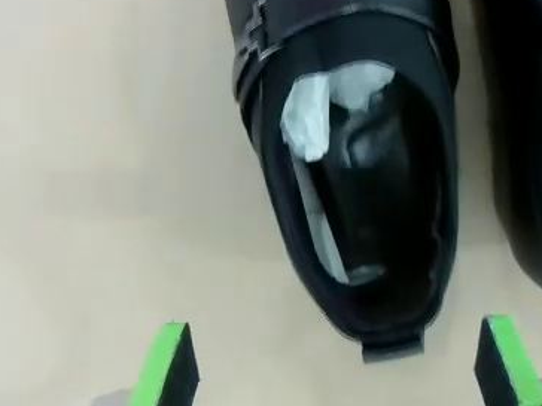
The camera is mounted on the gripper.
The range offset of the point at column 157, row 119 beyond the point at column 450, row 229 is eighty millimetres.
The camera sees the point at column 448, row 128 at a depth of one hundred sixty-two millimetres.
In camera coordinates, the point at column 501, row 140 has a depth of two hundred fifty millimetres.
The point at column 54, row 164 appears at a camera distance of two hundred eighty millimetres.
